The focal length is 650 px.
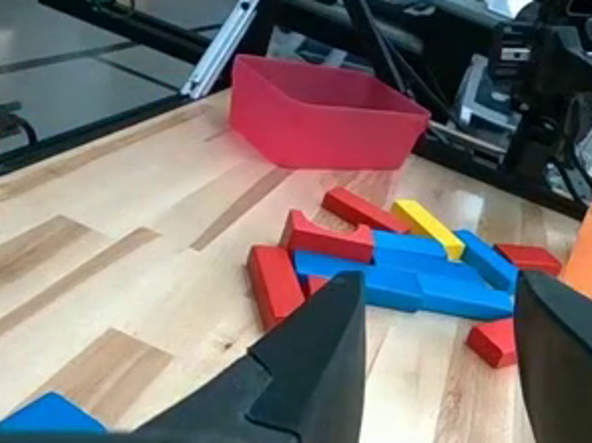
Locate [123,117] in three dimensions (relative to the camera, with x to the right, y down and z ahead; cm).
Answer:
(-15.3, -9.4, 60.2)

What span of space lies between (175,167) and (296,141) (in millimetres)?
113

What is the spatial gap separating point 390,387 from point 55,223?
0.229m

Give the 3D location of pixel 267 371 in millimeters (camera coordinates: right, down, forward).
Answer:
(-3, 16, 72)

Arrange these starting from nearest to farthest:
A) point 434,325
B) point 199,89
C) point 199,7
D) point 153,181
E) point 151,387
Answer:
point 151,387
point 434,325
point 153,181
point 199,89
point 199,7

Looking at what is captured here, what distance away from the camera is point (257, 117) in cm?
62.1

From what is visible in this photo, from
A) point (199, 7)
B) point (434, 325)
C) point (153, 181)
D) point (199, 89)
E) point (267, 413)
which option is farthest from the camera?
point (199, 7)

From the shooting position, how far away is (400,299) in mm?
441

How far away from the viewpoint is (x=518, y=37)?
55.4 cm

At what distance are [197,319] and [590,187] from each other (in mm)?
558

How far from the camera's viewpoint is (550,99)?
682 millimetres

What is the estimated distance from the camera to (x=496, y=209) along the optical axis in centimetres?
67.8

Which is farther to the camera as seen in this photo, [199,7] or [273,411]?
[199,7]

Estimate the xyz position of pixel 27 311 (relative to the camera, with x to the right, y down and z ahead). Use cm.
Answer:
(-13.4, 4.5, 34.9)

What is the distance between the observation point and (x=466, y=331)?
1.472 ft

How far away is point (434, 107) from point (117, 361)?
82.5 cm

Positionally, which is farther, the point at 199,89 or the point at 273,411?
the point at 199,89

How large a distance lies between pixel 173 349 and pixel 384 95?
455 millimetres

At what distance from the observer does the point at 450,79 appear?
1.114 meters

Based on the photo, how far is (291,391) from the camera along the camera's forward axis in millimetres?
67

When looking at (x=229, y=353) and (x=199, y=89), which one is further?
(x=199, y=89)

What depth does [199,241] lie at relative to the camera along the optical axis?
0.456m

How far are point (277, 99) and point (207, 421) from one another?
1.781ft
